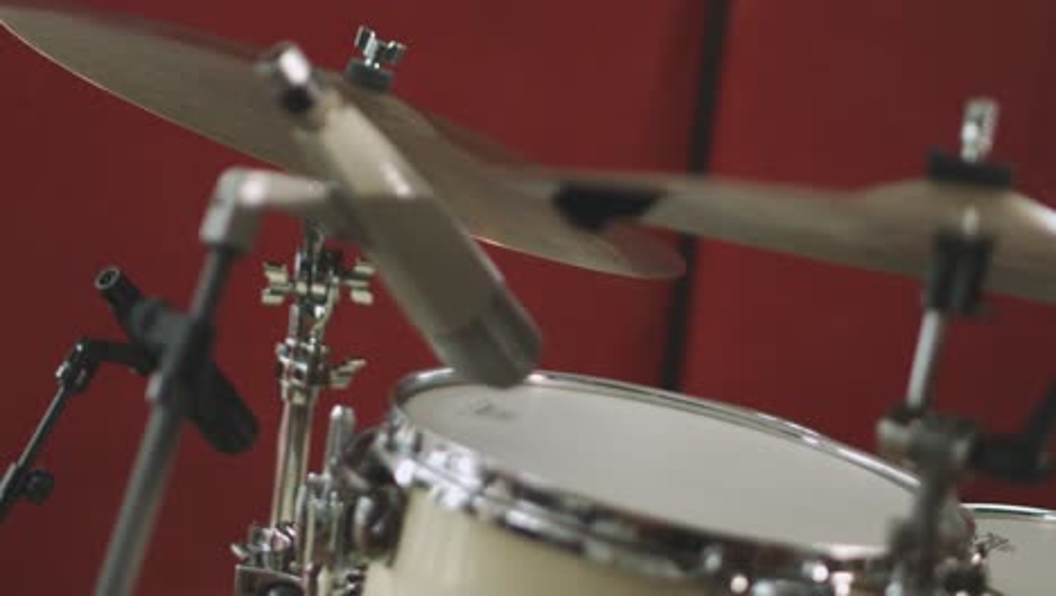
### Determine the distance from the microphone at (405, 233) to the cymbal stand tube at (308, 355).
288 millimeters.

### dist the drum hoop at (621, 524) to the drum head at (669, 459)?
168 millimeters.

### Report the depth value at the cymbal stand tube at (308, 355).
1162 millimeters.

### Which is more close to camera, the microphone at (405, 233) or the drum head at (669, 459)?
The microphone.

### Distance of the drum hoop at (621, 524) from the lens?
913 millimeters.

### The spot at (456, 102) or the spot at (407, 500), farther from camera?
The spot at (456, 102).

### depth from camera for the spot at (308, 332)
1167 millimeters.

